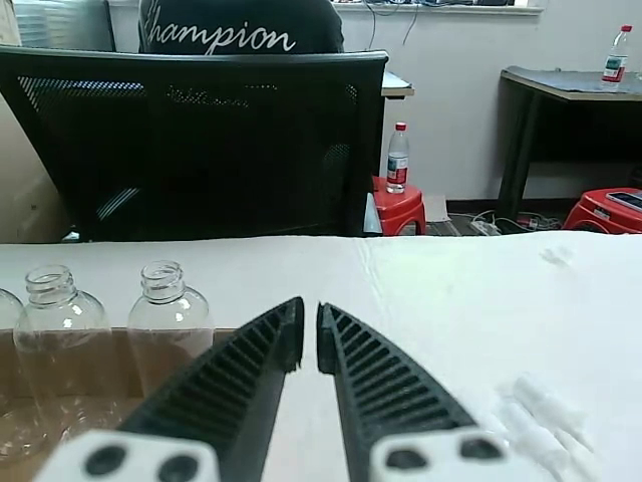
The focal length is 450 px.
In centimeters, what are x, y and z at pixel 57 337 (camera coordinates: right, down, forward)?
(-12.6, 4.5, 21.1)

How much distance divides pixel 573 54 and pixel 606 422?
2.197 meters

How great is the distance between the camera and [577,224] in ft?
5.048

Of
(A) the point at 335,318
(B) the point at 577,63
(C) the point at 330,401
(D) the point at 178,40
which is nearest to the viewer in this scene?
(A) the point at 335,318

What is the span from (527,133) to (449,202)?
1.623ft

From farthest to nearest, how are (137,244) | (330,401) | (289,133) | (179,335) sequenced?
(289,133) → (137,244) → (330,401) → (179,335)

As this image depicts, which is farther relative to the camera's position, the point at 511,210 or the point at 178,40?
the point at 511,210

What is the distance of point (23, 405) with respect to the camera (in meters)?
0.269

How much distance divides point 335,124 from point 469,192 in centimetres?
189.7

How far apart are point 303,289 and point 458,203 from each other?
205.5 cm

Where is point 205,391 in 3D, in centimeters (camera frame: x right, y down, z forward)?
(-2.6, 3.2, 9.7)

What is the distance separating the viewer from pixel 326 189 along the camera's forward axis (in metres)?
0.657

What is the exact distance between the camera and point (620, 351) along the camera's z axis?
337 millimetres

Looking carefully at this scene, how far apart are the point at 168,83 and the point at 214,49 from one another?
33.6 cm

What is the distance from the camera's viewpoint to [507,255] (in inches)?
18.22

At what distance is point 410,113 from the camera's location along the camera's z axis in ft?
6.897

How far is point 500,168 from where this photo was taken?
2.264 meters

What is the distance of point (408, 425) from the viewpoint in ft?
0.287

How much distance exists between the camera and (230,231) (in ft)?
2.251

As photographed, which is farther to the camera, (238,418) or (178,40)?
(178,40)

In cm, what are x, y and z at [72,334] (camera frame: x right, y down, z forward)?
(-12.0, 4.4, 21.3)

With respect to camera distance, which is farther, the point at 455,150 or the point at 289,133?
the point at 455,150

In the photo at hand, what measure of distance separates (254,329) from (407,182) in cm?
221.3
